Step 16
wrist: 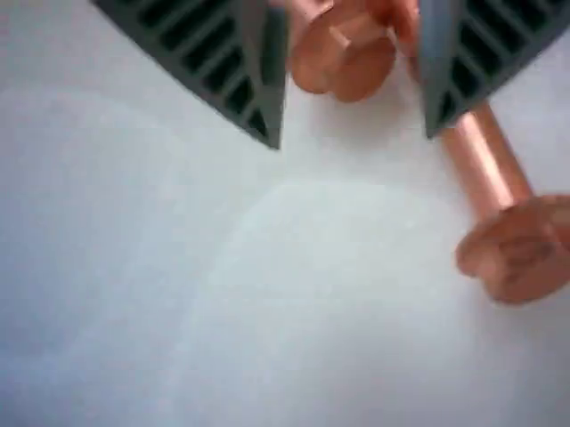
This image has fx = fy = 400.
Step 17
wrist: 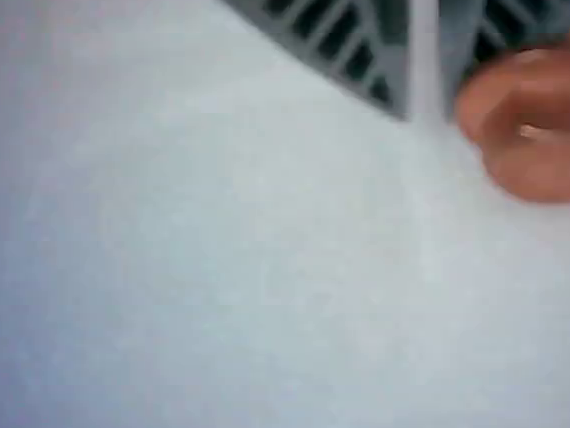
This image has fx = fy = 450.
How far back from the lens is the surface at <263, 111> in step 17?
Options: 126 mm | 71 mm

126 mm

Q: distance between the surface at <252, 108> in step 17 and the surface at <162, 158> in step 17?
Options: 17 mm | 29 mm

29 mm

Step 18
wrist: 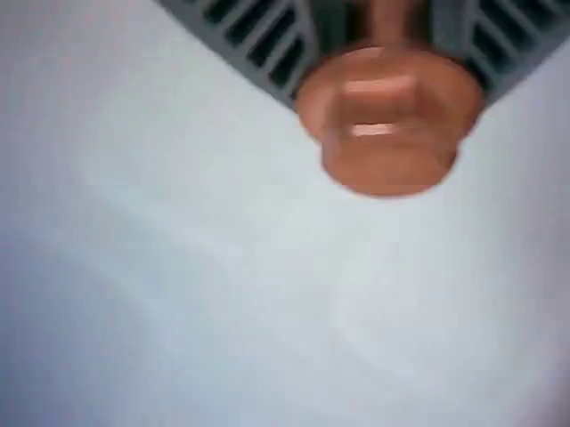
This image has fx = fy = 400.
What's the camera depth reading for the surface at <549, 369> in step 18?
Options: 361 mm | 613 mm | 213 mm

213 mm

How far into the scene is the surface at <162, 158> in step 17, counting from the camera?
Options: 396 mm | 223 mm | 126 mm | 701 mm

126 mm

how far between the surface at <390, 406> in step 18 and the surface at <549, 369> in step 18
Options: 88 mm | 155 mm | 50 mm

88 mm

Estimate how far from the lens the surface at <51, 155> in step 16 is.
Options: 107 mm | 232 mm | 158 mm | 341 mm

158 mm

